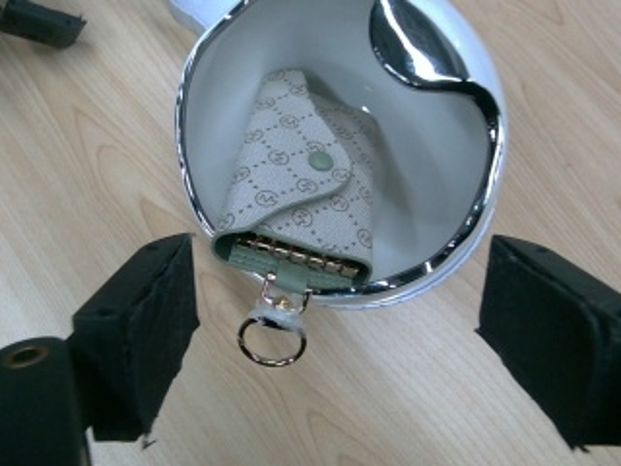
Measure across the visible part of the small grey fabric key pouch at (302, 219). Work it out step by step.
Real size ≈ 14.4 cm
Edge pixels: (260, 361), (337, 104)
Size in pixels = √((337 - 260)² + (361 - 104)²) = 268 px
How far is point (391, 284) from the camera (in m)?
0.152
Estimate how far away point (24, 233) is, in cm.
24.4
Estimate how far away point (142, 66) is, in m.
0.259
